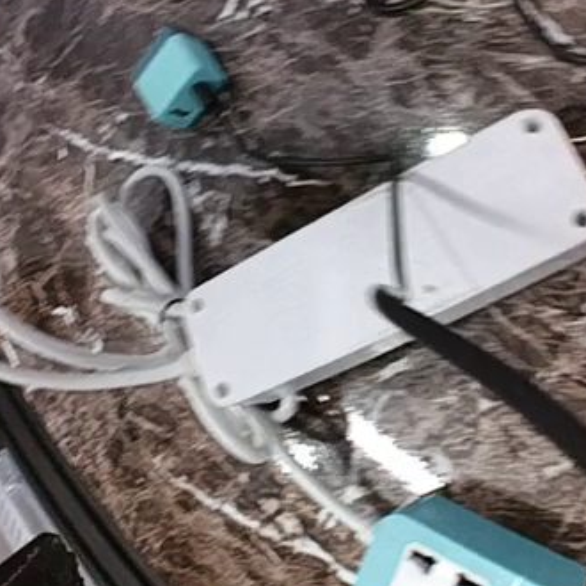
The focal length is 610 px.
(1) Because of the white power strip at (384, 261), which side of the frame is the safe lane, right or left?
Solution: Left
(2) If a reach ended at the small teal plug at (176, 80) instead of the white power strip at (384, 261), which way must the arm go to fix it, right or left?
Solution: Right
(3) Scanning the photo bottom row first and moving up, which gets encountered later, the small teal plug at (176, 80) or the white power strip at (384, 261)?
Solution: The small teal plug
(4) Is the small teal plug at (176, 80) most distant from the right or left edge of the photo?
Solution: Right
